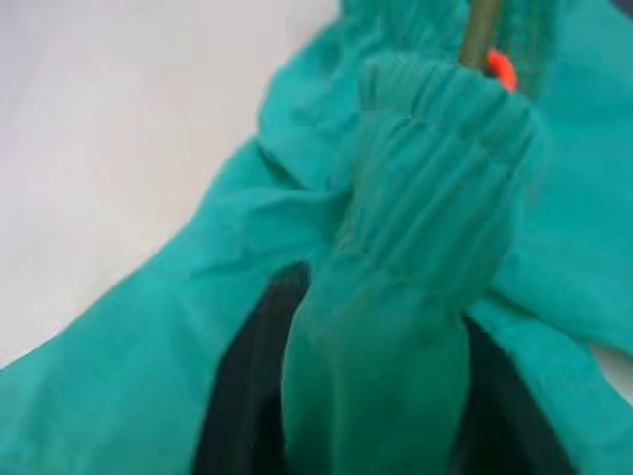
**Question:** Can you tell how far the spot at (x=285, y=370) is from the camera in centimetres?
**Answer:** 6.0cm.

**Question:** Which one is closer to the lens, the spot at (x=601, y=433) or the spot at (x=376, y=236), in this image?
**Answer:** The spot at (x=376, y=236).

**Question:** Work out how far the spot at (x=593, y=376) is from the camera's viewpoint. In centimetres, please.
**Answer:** 10.4cm.

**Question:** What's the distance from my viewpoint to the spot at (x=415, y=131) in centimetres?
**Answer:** 6.5cm.

